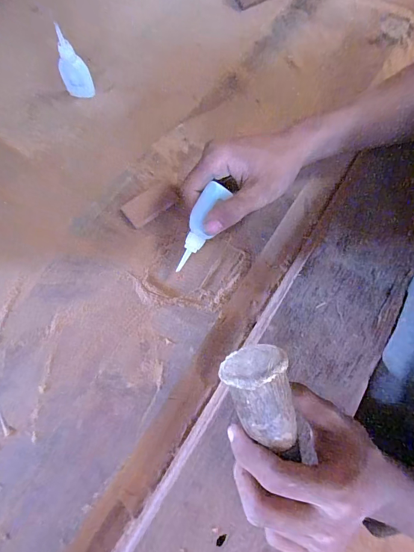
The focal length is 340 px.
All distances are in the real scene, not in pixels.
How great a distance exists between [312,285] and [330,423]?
12.5 centimetres

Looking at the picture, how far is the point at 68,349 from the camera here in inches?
12.25

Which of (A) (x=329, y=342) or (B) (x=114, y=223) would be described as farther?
(B) (x=114, y=223)

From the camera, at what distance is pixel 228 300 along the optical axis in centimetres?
32.5

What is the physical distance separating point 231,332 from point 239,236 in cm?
9.8

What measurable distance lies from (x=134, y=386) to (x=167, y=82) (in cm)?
37.2

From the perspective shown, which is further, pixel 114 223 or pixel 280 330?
pixel 114 223

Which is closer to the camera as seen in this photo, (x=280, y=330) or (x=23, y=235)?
(x=280, y=330)

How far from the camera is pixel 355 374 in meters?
0.291

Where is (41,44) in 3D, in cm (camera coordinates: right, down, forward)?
(-23.6, -32.8, 47.9)

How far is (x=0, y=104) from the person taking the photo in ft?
1.459

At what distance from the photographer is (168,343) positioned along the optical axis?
1.016ft

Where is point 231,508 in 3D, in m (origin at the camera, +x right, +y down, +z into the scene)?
(0.018, 0.171, 0.252)

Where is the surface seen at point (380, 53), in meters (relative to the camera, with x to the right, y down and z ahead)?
(0.231, -0.298, 0.465)

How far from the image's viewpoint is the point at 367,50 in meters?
0.467

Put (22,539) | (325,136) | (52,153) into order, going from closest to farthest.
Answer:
(22,539) → (325,136) → (52,153)

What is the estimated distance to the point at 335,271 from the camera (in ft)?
1.081

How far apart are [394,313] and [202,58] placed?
1.313ft

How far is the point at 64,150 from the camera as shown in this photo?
40.6 centimetres

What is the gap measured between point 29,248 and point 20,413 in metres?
0.164

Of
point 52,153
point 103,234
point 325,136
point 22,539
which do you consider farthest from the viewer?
point 52,153

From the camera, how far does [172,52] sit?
1.509 feet

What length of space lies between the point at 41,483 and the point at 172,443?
107 millimetres
